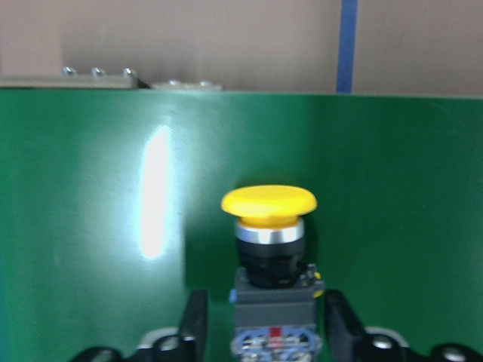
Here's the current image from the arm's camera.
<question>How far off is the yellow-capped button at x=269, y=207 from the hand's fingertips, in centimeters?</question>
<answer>4.9 cm</answer>
